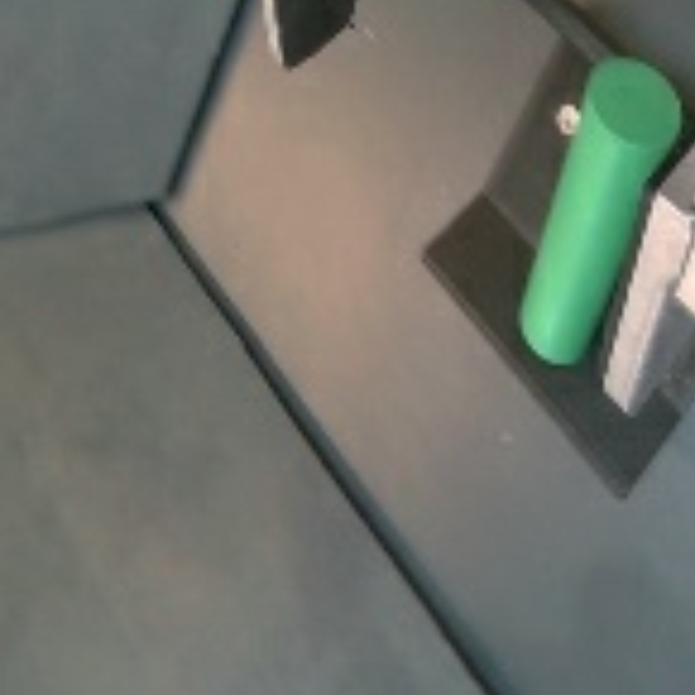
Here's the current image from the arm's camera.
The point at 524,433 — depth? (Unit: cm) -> 36.0 cm
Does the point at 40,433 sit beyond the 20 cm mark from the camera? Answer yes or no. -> yes
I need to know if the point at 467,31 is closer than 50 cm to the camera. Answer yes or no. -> yes
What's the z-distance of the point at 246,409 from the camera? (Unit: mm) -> 439 mm
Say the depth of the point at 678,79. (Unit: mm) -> 301 mm
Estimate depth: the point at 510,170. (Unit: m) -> 0.342 m
